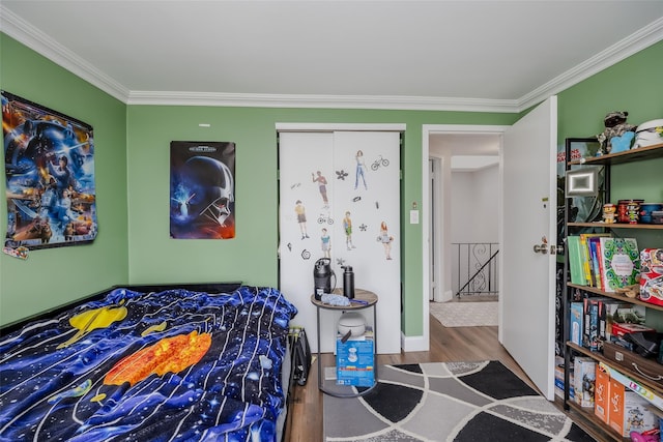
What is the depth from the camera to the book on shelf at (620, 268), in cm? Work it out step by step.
Edge pixels: (614, 237), (614, 292)
Actual span parallel to the image plane ≈ 34.0 cm
Span in pixels = 292 − 237 = 55 px
Focal length ≈ 280 px
Depth = focal length × actual span ÷ span in pixels = 280 × 34.0 ÷ 55 = 173.1 cm
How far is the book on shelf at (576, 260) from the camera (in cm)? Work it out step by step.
Edge pixels: (574, 235), (579, 285)
Actual span parallel to the image plane ≈ 33.9 cm
Span in pixels = √((579 − 574)² + (285 − 235)²) = 50 px
Depth = focal length × actual span ÷ span in pixels = 280 × 33.9 ÷ 50 = 189.8 cm
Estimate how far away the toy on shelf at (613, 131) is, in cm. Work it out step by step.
Edge pixels: (597, 154), (630, 124)
Actual span parallel to the image plane ≈ 28.4 cm
Span in pixels = √((630 − 597)² + (154 − 124)²) = 45 px
Depth = focal length × actual span ÷ span in pixels = 280 × 28.4 ÷ 45 = 176.7 cm
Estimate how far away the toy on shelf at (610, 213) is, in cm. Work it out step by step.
Edge pixels: (609, 203), (609, 223)
Actual span parallel to the image plane ≈ 12.6 cm
Span in pixels = 223 − 203 = 20 px
Depth = focal length × actual span ÷ span in pixels = 280 × 12.6 ÷ 20 = 176.4 cm
